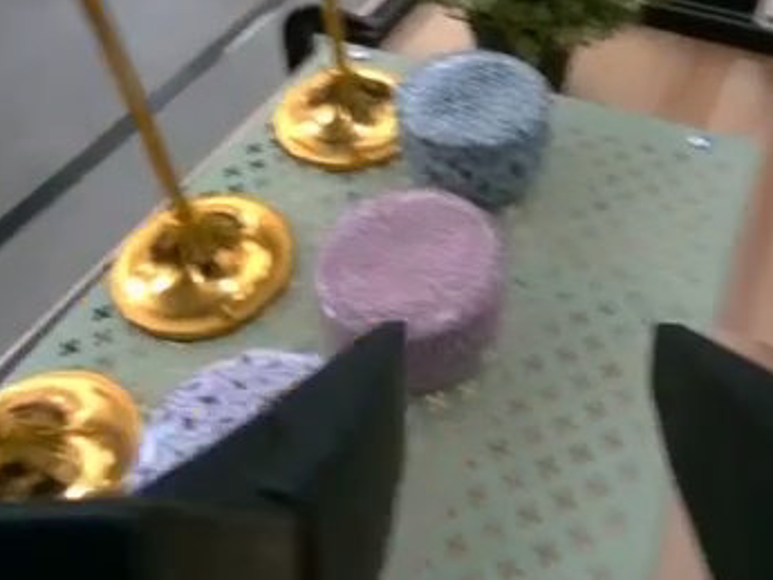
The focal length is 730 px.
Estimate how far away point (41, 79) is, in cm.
198.1
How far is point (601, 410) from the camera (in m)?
0.24
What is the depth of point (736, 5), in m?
0.64
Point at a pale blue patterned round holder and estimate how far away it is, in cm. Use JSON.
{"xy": [473, 97], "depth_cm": 27.7}
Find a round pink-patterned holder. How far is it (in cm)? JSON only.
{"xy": [413, 254], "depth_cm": 23.1}
